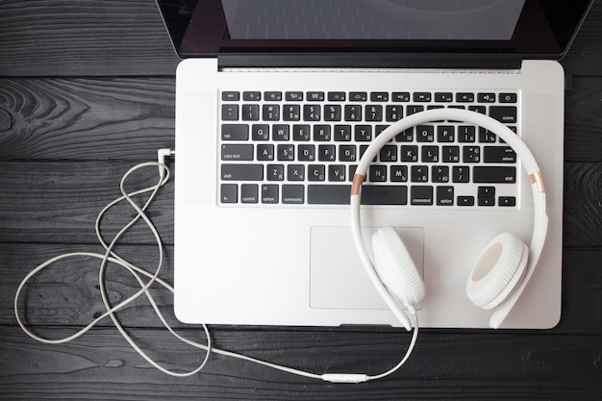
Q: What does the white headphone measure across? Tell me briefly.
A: Just about 18.0 centimeters.
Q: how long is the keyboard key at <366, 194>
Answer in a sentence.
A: I make the keyboard key at <366, 194> about 9.1 centimeters.
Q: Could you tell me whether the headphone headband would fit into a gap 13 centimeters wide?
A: No.
